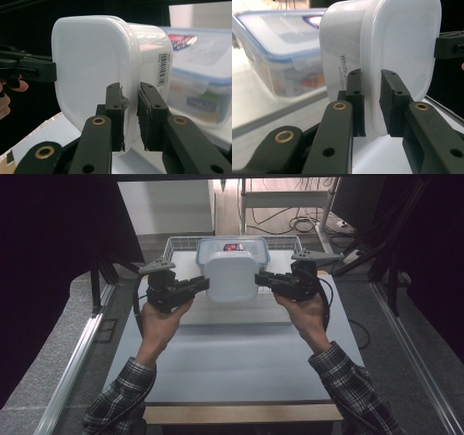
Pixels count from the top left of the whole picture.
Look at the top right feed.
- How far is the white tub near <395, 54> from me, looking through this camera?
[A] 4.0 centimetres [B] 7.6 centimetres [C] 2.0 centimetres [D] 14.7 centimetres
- [D]
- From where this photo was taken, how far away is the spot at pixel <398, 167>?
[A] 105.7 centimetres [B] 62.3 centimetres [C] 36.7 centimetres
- [C]
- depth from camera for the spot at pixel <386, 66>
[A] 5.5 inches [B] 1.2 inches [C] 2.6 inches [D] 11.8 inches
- [A]
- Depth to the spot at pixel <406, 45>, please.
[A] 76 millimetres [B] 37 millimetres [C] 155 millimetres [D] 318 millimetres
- [C]
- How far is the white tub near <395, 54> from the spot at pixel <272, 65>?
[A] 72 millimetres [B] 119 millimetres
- [B]
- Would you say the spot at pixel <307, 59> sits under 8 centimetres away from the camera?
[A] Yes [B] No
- [B]
